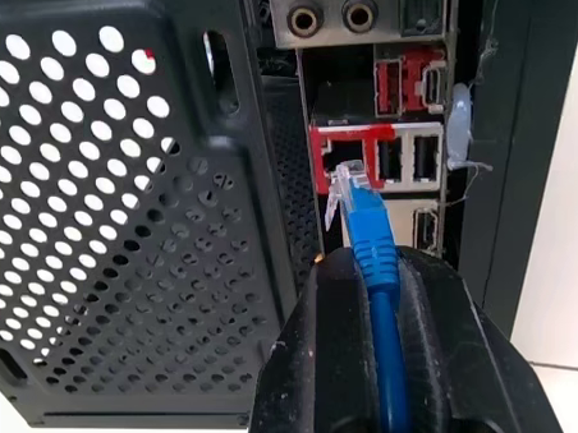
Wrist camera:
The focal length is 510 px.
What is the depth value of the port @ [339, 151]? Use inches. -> 5.1
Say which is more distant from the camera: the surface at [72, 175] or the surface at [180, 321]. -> surface at [180, 321]
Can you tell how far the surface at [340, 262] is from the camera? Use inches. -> 3.2
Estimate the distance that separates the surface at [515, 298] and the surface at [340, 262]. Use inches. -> 3.6
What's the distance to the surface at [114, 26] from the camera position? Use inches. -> 4.1
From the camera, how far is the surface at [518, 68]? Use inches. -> 4.3
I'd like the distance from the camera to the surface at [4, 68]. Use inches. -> 4.5
